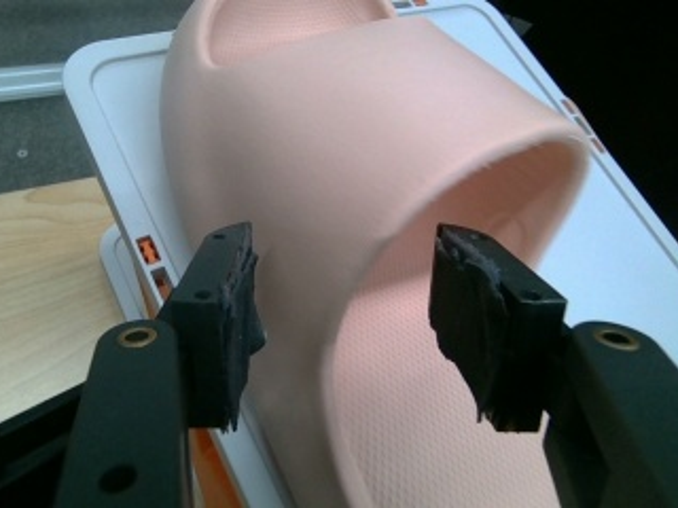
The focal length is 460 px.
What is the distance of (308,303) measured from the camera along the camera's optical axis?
0.100 meters

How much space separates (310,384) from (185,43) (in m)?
0.120

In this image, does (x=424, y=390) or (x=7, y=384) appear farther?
(x=7, y=384)

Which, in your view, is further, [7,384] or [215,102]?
[7,384]

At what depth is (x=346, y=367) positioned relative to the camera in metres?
0.161

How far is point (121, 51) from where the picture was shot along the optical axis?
17.1 centimetres

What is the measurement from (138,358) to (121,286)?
0.257 metres

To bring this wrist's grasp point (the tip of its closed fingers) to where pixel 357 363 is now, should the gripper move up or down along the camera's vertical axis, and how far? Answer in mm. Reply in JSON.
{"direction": "down", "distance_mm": 31}

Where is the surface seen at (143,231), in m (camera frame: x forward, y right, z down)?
(0.147, -0.065, -0.007)

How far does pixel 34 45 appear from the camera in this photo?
105.5cm

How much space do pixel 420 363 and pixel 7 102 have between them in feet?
3.887

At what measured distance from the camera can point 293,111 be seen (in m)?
0.130

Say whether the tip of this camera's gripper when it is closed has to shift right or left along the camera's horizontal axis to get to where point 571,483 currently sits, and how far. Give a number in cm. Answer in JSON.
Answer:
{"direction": "right", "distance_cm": 3.5}

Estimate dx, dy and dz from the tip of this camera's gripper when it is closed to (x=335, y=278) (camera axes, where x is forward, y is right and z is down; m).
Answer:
(-0.014, 0.000, -0.002)

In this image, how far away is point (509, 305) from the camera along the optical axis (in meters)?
0.079

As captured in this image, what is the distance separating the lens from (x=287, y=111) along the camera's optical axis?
0.130 meters

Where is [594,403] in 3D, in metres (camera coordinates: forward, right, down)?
(0.064, 0.034, 0.020)

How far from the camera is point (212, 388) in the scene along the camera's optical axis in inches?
2.99

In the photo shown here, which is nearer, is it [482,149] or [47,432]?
[47,432]

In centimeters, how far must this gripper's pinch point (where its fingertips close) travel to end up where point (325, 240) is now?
1.1

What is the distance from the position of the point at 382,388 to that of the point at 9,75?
122.6 centimetres

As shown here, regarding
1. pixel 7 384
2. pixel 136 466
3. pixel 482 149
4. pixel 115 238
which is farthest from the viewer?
pixel 115 238

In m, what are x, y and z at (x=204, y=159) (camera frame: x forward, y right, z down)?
(0.137, -0.041, -0.029)

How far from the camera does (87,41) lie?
111.9 cm

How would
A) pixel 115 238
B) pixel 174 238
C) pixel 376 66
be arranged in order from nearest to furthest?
pixel 376 66, pixel 174 238, pixel 115 238

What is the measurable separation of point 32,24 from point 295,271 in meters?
1.362

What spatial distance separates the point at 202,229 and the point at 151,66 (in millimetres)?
83
